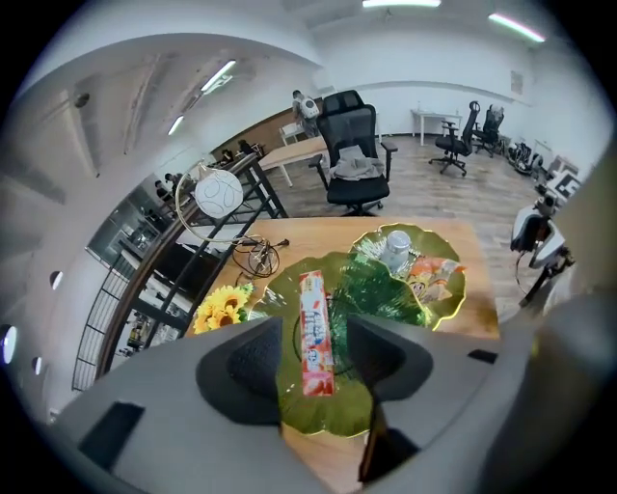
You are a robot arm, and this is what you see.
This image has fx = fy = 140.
Prompt: Estimate the distance from the camera to point (274, 131). In centimeters, please. Roughly is fine.
Response: 356 centimetres

Prompt: How far does the red packet near (308, 328) lie from the point of view of this shot? In centimeters, please. Roughly is fine.
Response: 12 centimetres

Prompt: I need to know: is point (391, 209) nearer the camera than point (311, 201) is? Reply YES or NO.
Response: YES

Prompt: Could you check if point (351, 127) is closer to the camera than 190 centimetres? Reply YES or NO.
Response: YES

